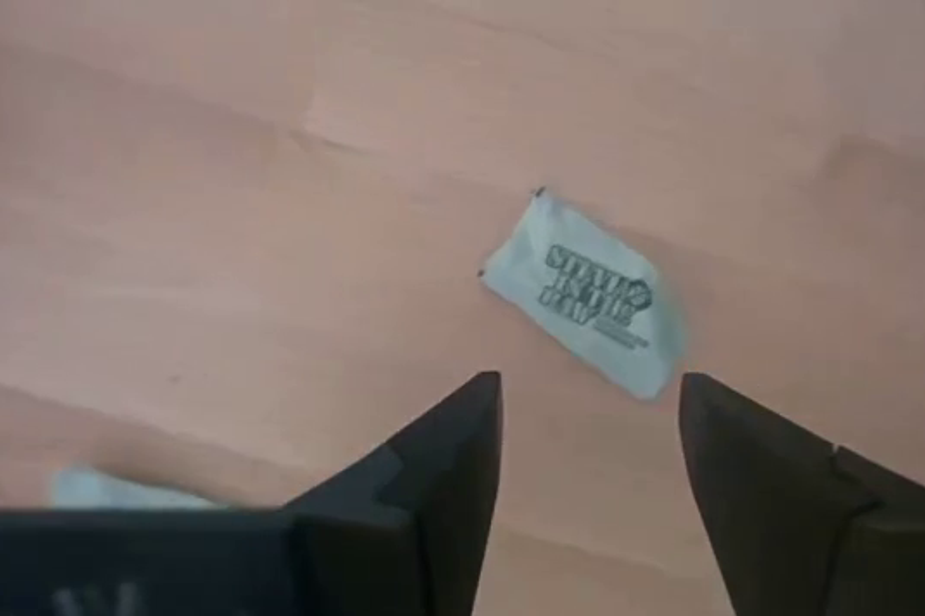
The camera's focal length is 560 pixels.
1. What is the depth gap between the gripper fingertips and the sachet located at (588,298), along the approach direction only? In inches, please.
Around 2.3 in
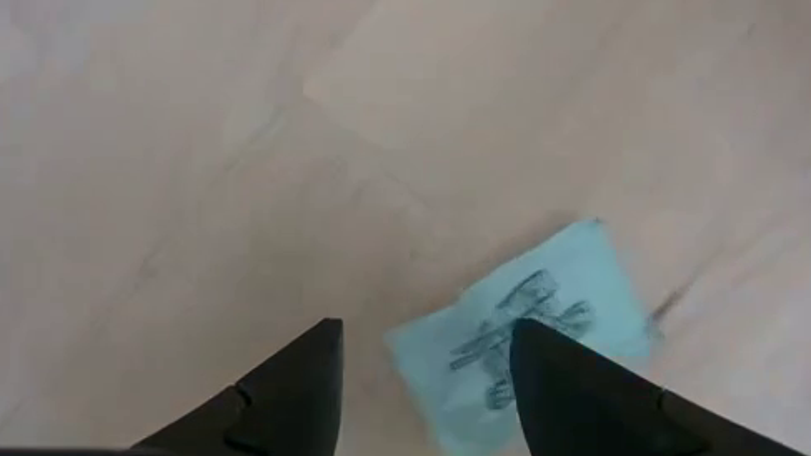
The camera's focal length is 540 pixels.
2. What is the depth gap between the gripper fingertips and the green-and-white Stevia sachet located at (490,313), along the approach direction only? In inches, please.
Around 1.0 in
